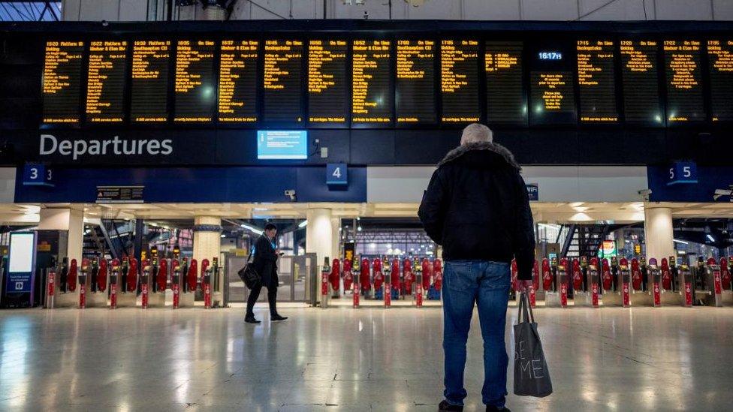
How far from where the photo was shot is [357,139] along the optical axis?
36.8 feet

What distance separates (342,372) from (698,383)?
2.61m

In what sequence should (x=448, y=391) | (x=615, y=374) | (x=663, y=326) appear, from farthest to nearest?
1. (x=663, y=326)
2. (x=615, y=374)
3. (x=448, y=391)

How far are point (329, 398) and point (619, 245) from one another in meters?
27.6

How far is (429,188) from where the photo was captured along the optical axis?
10.8 ft

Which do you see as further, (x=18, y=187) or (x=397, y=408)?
(x=18, y=187)

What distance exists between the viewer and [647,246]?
12.8 m

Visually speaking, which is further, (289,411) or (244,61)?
(244,61)

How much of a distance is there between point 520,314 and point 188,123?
931 cm

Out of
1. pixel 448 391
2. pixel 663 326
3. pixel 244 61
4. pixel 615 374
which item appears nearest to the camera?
pixel 448 391

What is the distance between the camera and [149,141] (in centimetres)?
1127

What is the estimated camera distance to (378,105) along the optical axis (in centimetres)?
1114

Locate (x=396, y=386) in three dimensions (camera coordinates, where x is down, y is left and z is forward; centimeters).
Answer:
(128, -21, 381)

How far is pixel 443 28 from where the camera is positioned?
11297mm

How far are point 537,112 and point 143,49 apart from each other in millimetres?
8326

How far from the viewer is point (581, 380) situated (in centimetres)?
403

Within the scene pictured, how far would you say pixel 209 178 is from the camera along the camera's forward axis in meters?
11.5

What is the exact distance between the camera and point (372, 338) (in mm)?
6609

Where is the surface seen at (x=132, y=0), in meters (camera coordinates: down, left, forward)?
(-4.82, 5.48, 12.60)

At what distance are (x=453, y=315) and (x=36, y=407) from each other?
2.58m

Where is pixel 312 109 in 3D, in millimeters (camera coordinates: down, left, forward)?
(-1989, 1127, 11141)

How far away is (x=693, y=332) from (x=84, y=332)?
8.10 meters
